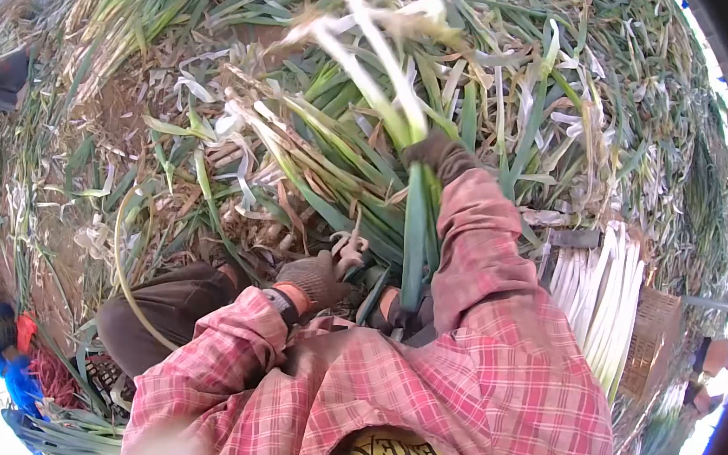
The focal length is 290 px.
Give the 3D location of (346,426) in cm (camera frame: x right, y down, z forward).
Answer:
(-0.9, 15.9, 18.8)

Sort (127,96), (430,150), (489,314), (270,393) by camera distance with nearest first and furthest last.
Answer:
1. (270,393)
2. (489,314)
3. (430,150)
4. (127,96)

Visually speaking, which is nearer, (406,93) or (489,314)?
(489,314)

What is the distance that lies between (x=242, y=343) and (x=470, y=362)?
257 millimetres

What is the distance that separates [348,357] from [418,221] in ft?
0.948

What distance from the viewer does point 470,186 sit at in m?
0.375

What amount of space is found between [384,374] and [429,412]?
75 mm

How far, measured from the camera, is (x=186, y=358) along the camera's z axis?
0.264 meters

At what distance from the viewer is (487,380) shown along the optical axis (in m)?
0.221

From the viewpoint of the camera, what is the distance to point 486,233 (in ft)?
1.112

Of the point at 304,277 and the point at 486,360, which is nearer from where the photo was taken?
the point at 486,360

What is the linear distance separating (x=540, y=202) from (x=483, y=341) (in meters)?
0.684

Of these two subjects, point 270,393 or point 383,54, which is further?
point 383,54

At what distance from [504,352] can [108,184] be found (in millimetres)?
1111

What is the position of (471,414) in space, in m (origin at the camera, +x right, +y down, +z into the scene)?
(0.099, 0.161, 0.198)

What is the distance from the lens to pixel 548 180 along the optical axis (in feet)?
2.134

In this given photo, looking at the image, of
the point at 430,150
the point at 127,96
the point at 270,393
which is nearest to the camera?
the point at 270,393

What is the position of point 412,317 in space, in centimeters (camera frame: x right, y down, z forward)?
(10.0, 17.8, 54.7)

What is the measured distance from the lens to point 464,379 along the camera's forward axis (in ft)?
0.764

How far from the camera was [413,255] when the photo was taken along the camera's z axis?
1.712 ft

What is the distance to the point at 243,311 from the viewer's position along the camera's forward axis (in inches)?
12.84

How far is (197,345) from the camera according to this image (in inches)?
11.06

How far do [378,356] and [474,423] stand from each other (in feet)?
0.443
